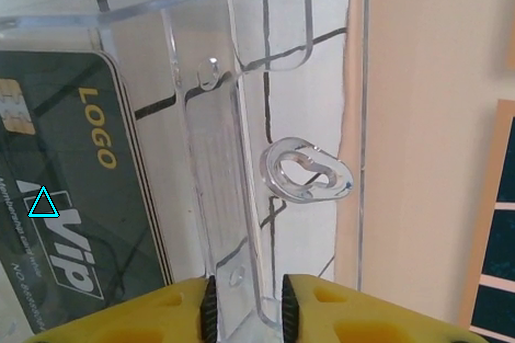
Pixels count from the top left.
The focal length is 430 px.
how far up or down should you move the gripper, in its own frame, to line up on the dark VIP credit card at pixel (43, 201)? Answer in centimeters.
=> up 2.1
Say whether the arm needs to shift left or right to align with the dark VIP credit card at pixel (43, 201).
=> left
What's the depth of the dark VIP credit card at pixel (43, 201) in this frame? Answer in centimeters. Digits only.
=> 8.9
